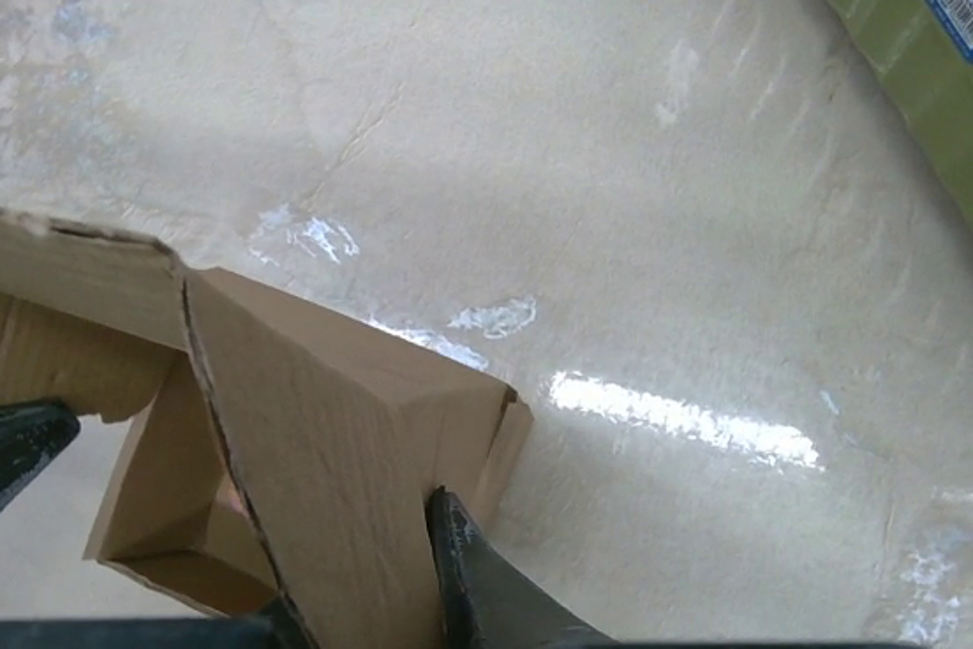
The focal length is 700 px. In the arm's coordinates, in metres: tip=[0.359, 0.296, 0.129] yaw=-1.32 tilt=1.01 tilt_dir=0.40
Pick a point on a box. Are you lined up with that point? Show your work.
Box: at (912, 32)
Where the gripper would land if lowered straight down: (416, 506)
Gap right in the picture ~ 0.125 m
Gap up in the picture ~ 0.127 m
Picture right, in the arm's axes = (cos(yaw), sin(yaw)) = (cos(-1.32), sin(-1.32)) = (0.248, -0.969)
Picture up, in the arm's axes = (-sin(yaw), cos(yaw)) = (0.969, 0.248)
Move = gap right * picture right + gap up * picture up = 0.125 * (0.248, -0.969) + 0.127 * (0.969, 0.248) = (0.154, -0.090) m
Goal = tip + move = (0.359, 0.296) + (0.154, -0.090) = (0.513, 0.206) m
Length of the move = sqrt(0.154**2 + (-0.090)**2) = 0.178 m
Lined up (within 0.02 m)? 0.178 >= 0.02, so no
